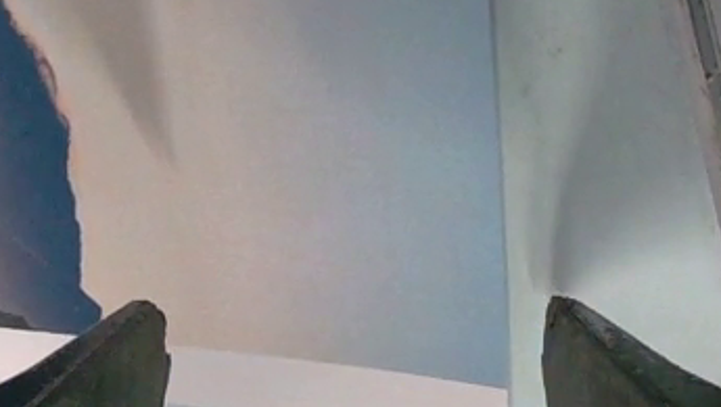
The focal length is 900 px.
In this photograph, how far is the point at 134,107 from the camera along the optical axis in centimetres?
17.1

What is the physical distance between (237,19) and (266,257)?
4.6 cm

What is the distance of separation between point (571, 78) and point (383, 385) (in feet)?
0.234

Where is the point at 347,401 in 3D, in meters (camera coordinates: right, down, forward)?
(-0.003, 0.040, 0.180)

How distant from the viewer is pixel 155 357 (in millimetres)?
138

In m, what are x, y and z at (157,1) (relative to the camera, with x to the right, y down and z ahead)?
(-0.036, -0.036, 0.161)

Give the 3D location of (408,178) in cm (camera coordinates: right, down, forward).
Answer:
(0.8, -0.4, 15.6)

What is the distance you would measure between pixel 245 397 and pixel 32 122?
0.235 feet

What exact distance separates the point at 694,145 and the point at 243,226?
8.3 centimetres

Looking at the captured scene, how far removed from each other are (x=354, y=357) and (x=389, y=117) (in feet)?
0.166

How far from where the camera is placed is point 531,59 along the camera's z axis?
14.1 cm

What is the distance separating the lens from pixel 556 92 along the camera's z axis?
0.464 ft

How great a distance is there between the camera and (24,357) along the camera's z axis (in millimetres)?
211

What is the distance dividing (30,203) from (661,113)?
12.8 cm

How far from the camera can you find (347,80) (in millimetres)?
153

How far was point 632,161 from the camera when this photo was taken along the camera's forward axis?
141mm

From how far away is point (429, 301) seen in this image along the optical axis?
0.540 feet

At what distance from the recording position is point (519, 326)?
0.160 m
